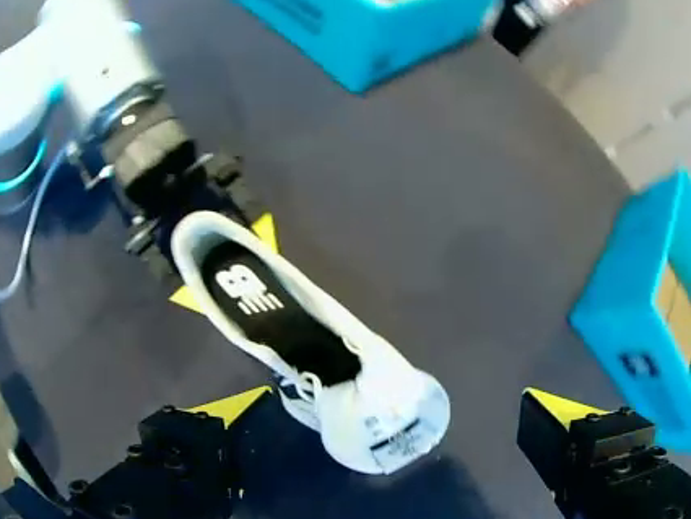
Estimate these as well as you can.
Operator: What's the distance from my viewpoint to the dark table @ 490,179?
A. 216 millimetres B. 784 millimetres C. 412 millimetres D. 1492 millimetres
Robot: C
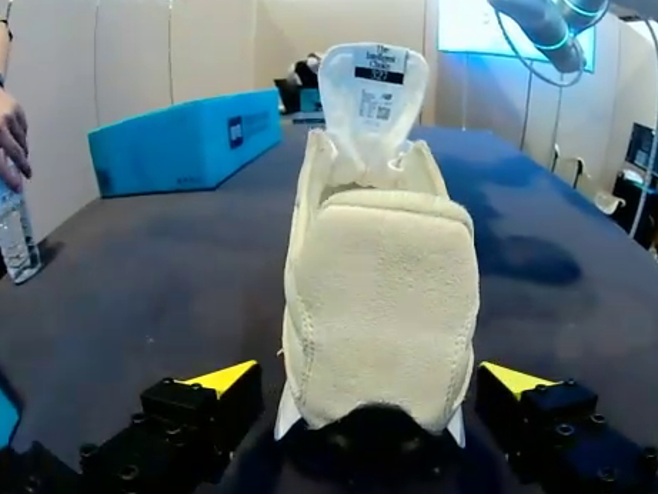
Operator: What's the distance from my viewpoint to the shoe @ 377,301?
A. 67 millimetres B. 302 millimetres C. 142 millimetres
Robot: A
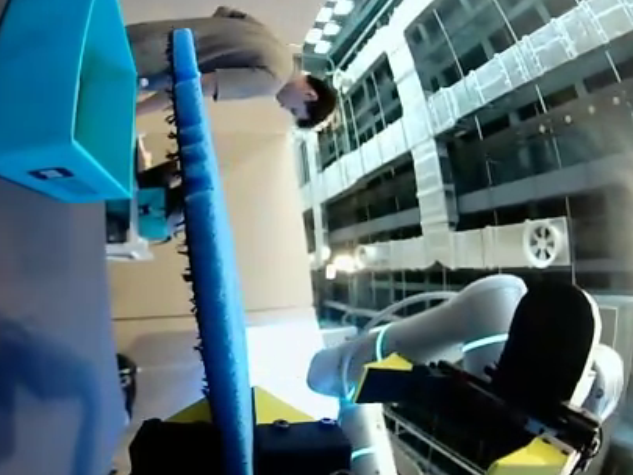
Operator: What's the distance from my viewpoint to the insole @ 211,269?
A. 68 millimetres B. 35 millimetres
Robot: A
